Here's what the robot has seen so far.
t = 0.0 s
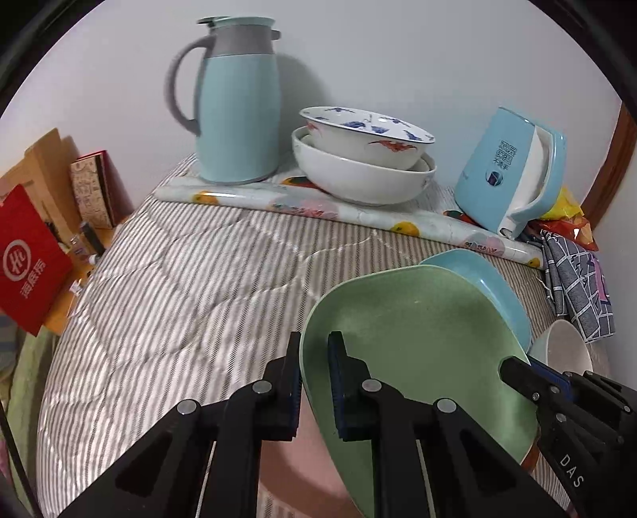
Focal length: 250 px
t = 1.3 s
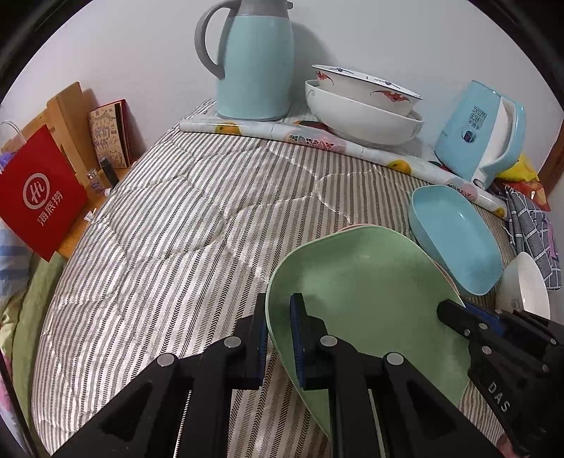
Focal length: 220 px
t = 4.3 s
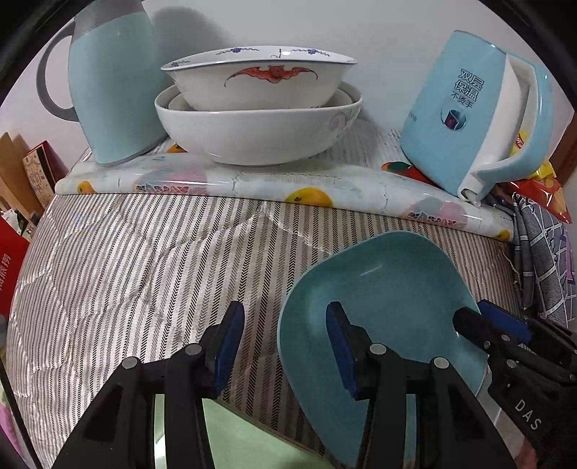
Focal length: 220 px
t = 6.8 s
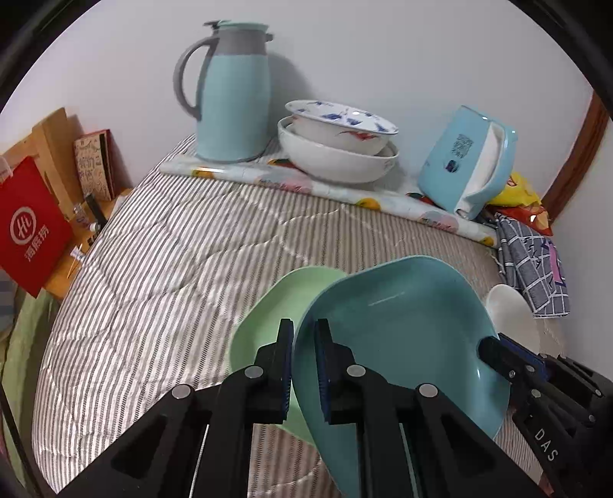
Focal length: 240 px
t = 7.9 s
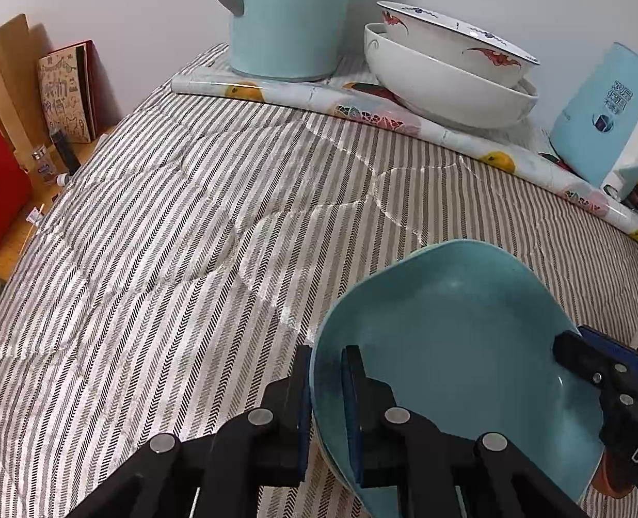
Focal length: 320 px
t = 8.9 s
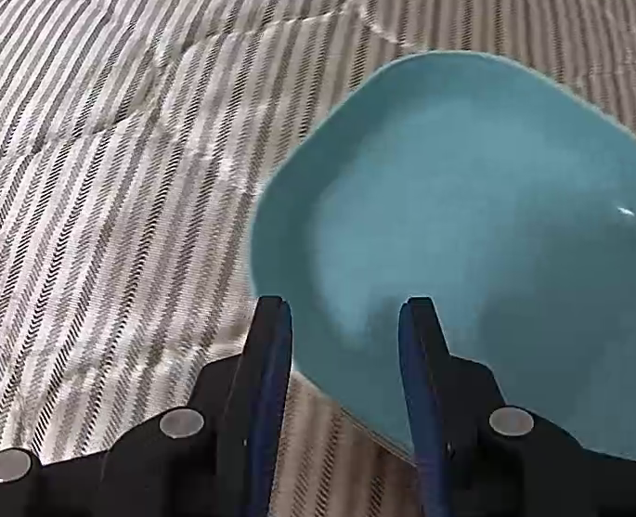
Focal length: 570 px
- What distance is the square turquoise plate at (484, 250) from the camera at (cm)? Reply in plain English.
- The range from the camera to the square turquoise plate at (484, 250) is 19.2cm.
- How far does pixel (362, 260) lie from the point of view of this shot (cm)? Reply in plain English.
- In this image, the depth of pixel (362, 260) is roughly 18.9cm.
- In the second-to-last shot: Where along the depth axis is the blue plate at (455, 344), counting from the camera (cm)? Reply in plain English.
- The camera sees the blue plate at (455, 344) at a depth of 15.1cm.
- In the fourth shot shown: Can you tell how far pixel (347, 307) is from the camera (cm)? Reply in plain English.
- Seen from the camera, pixel (347, 307) lies at a depth of 14.1cm.
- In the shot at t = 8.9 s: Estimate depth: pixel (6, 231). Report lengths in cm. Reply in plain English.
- The camera sees pixel (6, 231) at a depth of 20.1cm.
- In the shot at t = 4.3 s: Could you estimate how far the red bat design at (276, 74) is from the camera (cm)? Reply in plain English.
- The red bat design at (276, 74) is at a depth of 10.7cm.
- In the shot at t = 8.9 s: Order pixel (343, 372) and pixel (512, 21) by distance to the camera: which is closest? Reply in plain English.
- Looking at pixel (343, 372) and pixel (512, 21), what sits nearer the lens is pixel (343, 372).
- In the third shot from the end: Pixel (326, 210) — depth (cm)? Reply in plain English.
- The camera's distance to pixel (326, 210) comes out to 31.6cm.
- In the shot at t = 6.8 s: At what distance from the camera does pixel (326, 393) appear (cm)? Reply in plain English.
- The z-distance from the camera to pixel (326, 393) is 7.4cm.
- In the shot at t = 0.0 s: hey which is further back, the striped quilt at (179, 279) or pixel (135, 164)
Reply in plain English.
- Ranking the striped quilt at (179, 279) and pixel (135, 164) by depth, the farther comes out as pixel (135, 164).
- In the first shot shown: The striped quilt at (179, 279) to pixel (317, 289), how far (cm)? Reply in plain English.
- A string stretched from the striped quilt at (179, 279) to pixel (317, 289) would measure 13.7cm.
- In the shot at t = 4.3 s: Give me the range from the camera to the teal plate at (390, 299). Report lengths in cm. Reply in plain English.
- The teal plate at (390, 299) has a depth from the camera of 14.4cm.
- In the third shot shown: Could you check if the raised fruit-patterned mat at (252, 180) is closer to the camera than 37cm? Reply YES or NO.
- YES
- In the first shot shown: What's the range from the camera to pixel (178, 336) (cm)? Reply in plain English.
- The range from the camera to pixel (178, 336) is 18.3cm.
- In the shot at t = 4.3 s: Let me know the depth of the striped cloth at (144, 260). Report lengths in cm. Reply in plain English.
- The striped cloth at (144, 260) lies at roughly 15.1cm from the camera.
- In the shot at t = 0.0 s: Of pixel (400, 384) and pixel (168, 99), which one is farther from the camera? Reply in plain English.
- Out of pixel (168, 99) and pixel (400, 384), the one further from the camera is pixel (168, 99).
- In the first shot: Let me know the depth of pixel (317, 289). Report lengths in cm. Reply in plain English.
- From where the picture was taken, pixel (317, 289) is about 22.6cm away.
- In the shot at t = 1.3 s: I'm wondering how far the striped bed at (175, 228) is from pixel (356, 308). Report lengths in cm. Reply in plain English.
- The striped bed at (175, 228) lies at a distance from pixel (356, 308) of about 17.0cm.
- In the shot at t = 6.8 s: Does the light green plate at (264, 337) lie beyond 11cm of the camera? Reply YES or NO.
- YES
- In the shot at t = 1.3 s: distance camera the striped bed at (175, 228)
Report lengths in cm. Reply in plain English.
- The camera is separated from the striped bed at (175, 228) by 18.9cm.
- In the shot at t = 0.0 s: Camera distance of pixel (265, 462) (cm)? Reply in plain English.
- The range from the camera to pixel (265, 462) is 12.8cm.
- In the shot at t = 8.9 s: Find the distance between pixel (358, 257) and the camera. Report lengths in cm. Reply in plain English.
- As far as I can tell, pixel (358, 257) is 18.9cm from the camera.
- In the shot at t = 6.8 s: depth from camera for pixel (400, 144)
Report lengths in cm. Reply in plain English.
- The estimated depth of pixel (400, 144) from the camera is 42.3cm.
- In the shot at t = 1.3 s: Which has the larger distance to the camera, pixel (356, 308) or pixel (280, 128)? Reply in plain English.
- Out of pixel (356, 308) and pixel (280, 128), the one further from the camera is pixel (280, 128).
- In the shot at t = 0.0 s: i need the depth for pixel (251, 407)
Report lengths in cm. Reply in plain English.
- Relative to the camera, pixel (251, 407) sits at a depth of 6.8cm.
